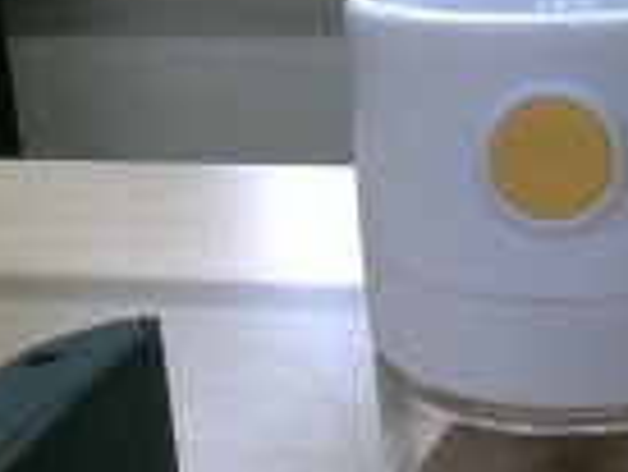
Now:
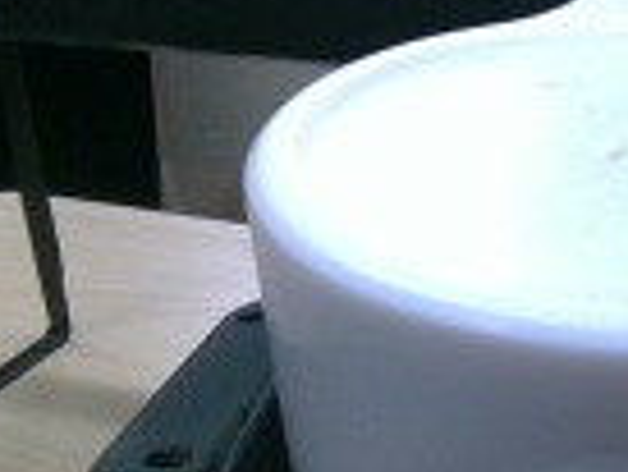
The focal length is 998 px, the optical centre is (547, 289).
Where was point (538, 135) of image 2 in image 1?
out of view
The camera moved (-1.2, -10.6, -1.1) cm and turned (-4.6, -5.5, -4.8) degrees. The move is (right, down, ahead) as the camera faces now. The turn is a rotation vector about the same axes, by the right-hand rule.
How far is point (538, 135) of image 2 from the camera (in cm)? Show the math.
Match in image 1: out of view, so can't triangulate
Depth by eye ≈ 7.3 cm
